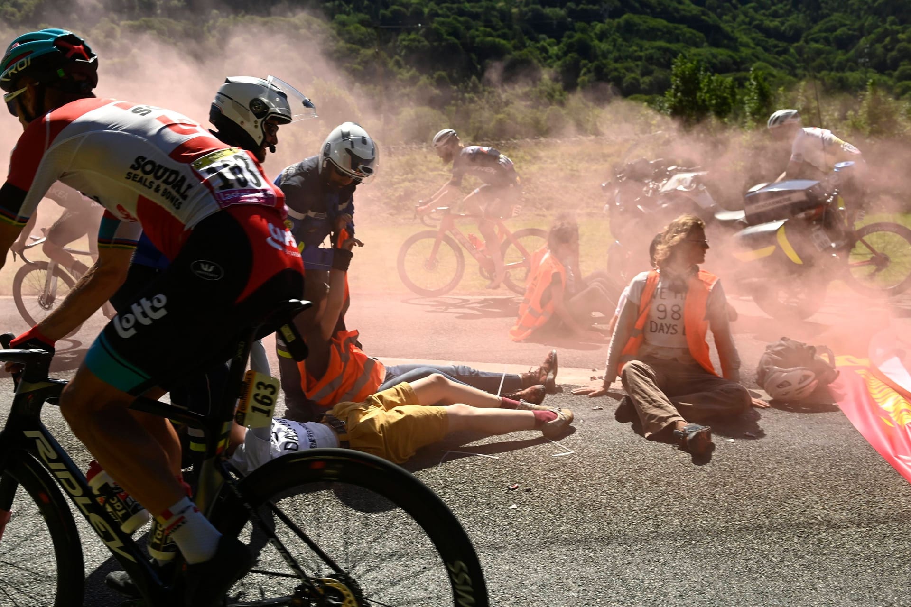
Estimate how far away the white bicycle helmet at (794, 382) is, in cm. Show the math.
Opposite edges: (763, 384), (818, 383)
Physical span ≈ 35.7 cm
Span in pixels = √((818 − 763)² + (384 − 383)²) = 55 px
Focal length ≈ 770 px
Depth = focal length × physical span ÷ span in pixels = 770 × 35.7 ÷ 55 = 499.8 cm
